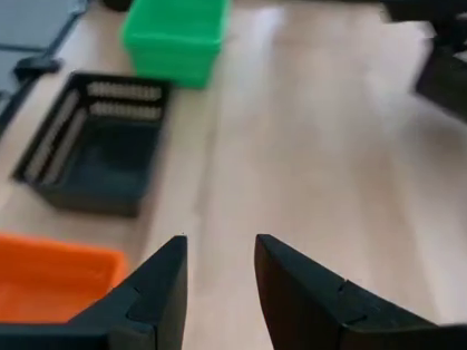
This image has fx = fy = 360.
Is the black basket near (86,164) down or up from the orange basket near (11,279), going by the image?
up
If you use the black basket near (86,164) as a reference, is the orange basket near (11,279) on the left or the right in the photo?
left
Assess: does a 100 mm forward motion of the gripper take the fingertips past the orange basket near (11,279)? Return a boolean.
false
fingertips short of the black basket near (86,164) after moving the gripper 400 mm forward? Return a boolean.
false
